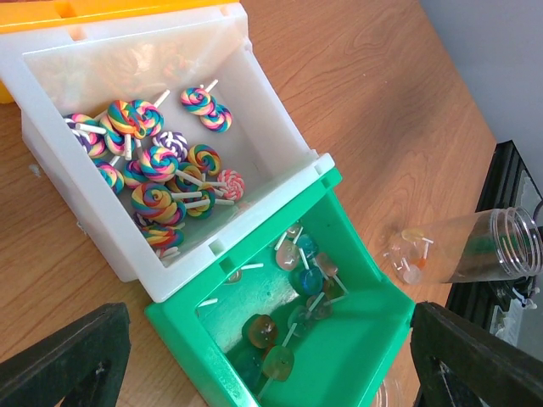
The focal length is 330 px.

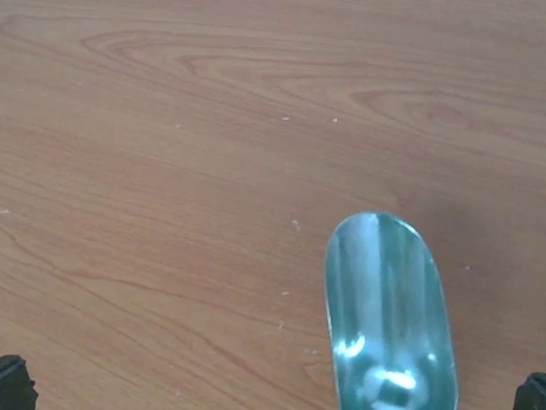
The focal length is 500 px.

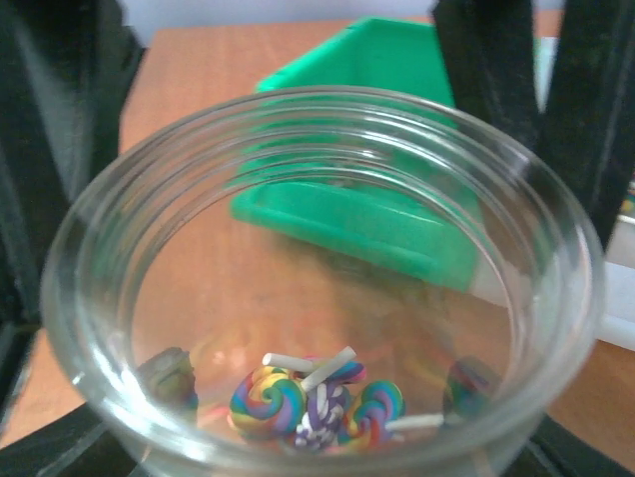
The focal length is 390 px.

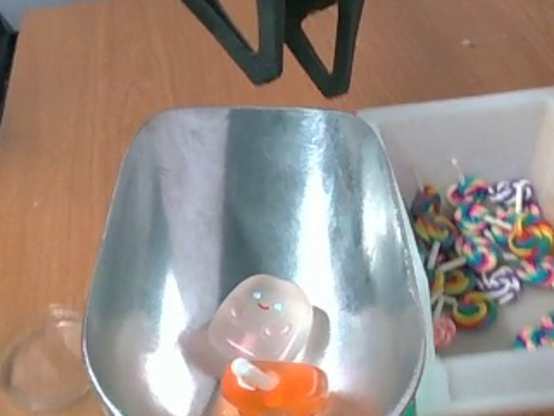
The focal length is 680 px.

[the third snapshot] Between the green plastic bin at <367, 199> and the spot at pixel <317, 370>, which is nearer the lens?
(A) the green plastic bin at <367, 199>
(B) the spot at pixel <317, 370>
(B) the spot at pixel <317, 370>
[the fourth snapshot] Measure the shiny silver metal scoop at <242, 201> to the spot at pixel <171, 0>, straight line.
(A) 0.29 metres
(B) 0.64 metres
(B) 0.64 metres
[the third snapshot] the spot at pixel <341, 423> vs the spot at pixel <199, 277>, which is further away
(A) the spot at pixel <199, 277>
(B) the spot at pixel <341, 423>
(A) the spot at pixel <199, 277>
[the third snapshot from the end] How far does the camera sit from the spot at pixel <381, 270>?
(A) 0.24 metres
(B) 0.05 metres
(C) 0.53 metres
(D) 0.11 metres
(A) 0.24 metres
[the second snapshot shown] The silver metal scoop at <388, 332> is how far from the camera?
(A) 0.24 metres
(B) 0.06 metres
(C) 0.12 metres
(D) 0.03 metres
(A) 0.24 metres
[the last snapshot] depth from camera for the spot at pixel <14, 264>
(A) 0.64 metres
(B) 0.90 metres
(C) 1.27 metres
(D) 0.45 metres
(D) 0.45 metres
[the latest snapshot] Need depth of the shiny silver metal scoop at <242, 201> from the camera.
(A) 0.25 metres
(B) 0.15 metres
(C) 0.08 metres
(B) 0.15 metres
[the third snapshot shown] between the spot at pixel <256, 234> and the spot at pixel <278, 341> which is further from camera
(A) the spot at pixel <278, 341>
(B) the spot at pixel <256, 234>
(B) the spot at pixel <256, 234>
